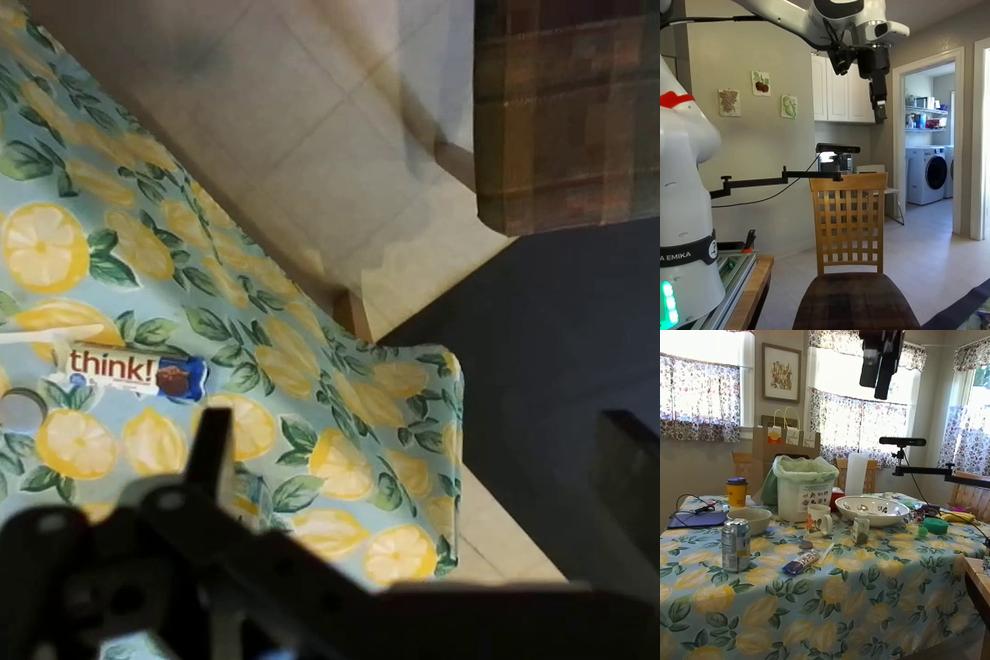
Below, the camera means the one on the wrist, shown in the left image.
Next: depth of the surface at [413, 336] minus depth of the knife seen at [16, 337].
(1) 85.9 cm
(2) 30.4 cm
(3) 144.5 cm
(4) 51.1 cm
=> (1) 85.9 cm
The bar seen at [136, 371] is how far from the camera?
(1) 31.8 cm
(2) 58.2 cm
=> (2) 58.2 cm
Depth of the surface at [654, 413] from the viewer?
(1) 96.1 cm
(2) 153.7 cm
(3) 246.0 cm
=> (2) 153.7 cm
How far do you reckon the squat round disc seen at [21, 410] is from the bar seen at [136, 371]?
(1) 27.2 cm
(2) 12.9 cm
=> (2) 12.9 cm
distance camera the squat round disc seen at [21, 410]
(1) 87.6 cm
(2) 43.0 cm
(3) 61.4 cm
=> (3) 61.4 cm
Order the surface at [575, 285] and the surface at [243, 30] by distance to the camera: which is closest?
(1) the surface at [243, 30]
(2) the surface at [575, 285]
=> (1) the surface at [243, 30]
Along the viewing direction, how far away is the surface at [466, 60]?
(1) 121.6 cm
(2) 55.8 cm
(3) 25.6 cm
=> (1) 121.6 cm
